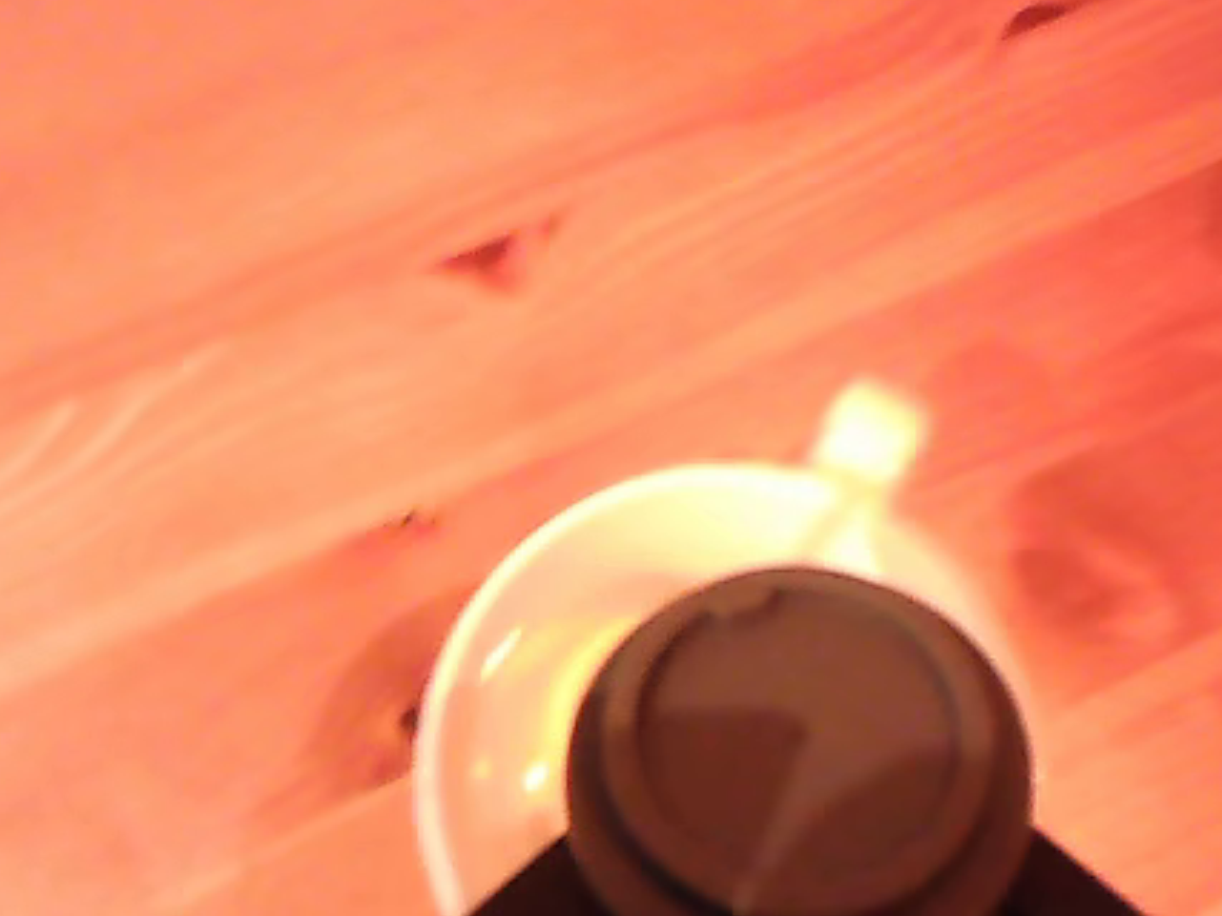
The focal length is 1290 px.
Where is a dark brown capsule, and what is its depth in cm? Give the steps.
Position in the image: (797, 785)
Edges: (568, 790), (1031, 790)
Size in the image = 1031 − 568 = 463 px
Actual size ≈ 3.4 cm
Depth = focal length × actual size ÷ size in the image = 1290 × 3.4 ÷ 463 = 9.5 cm
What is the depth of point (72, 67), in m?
0.266
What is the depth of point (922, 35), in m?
0.296
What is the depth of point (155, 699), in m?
0.240
